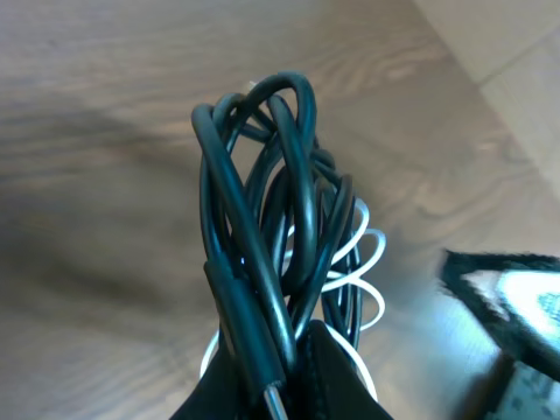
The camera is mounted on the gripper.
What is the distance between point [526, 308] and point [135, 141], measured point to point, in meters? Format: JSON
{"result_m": 0.304}

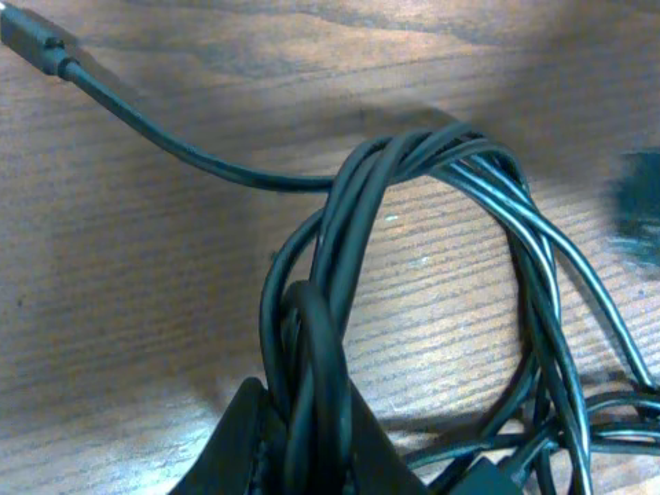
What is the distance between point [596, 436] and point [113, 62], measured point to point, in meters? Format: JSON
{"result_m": 0.201}

